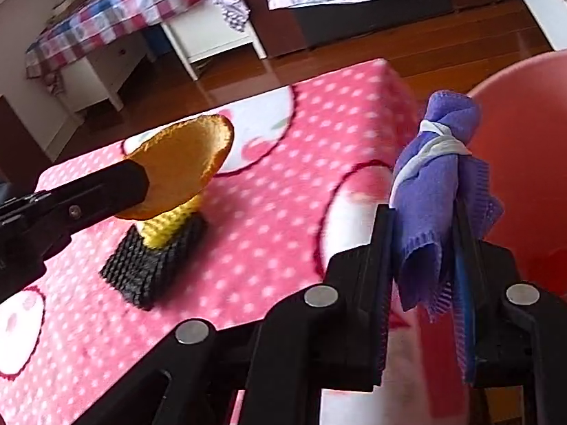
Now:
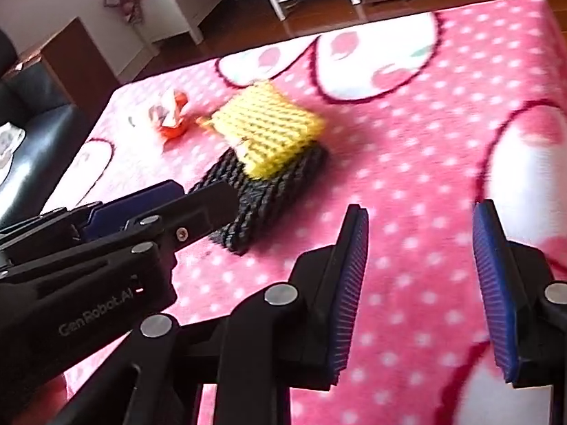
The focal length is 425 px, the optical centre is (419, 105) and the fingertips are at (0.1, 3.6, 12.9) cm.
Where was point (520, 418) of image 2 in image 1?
[346, 420]
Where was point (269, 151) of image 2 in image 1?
[159, 225]
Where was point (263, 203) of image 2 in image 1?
[159, 268]
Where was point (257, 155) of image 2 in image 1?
[151, 229]
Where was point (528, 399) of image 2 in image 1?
[352, 404]
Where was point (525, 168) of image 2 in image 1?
[350, 223]
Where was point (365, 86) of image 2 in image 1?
[236, 160]
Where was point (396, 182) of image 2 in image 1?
[258, 242]
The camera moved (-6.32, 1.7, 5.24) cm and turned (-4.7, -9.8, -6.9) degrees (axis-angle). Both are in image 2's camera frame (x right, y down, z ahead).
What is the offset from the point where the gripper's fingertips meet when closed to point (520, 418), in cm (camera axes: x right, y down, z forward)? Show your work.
Same point in image 1: (346, 420)
Lens distortion: too large to triangulate
Depth: about 12.9 cm
Right of the camera: about 3.9 cm
Down from the camera: about 12.2 cm
Offset = (right, down, depth) - fingertips = (3.9, 12.2, 12.9) - (0.1, 3.6, 12.9) = (3.8, 8.6, 0.0) cm
If I closed now, would that point be between the fingertips? no
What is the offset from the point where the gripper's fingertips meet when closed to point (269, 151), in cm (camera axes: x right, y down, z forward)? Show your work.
Same point in image 1: (159, 225)
Lens distortion: too large to triangulate
Depth: about 26.1 cm
Right of the camera: about -9.7 cm
Down from the camera: about 3.0 cm
Offset = (right, down, depth) - fingertips = (-9.7, 3.0, 26.1) - (0.1, 3.6, 12.9) = (-9.8, -0.6, 13.2) cm
If I closed now, would that point be between the fingertips? no
